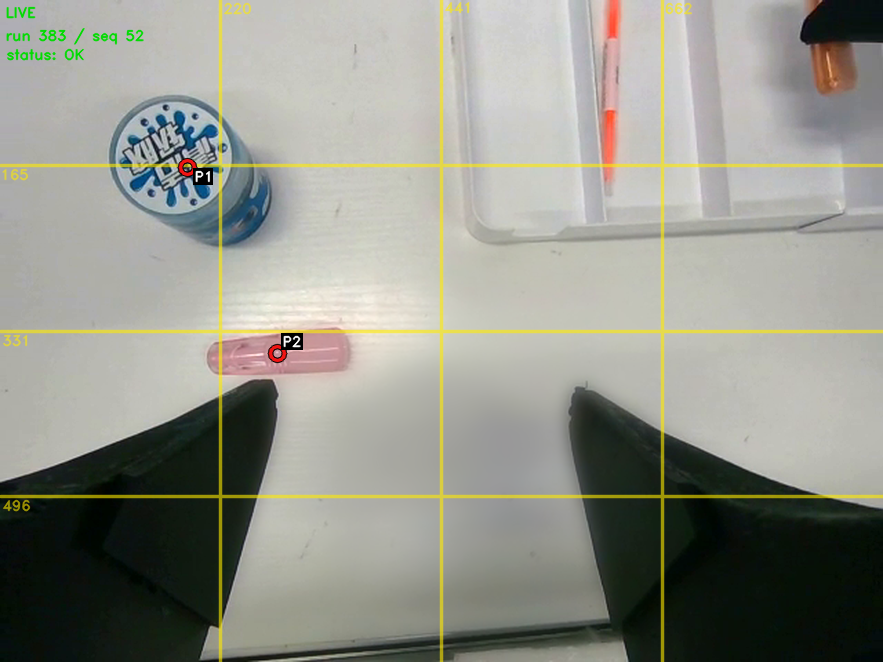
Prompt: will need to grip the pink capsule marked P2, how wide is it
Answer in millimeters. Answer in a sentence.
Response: That'd be about 25mm.

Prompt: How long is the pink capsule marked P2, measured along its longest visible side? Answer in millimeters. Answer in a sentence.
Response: It's about 87mm long.

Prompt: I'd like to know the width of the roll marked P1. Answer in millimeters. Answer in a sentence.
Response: I'd say 58mm.

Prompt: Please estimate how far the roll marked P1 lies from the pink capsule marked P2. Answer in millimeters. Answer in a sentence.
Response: It's about 116mm.

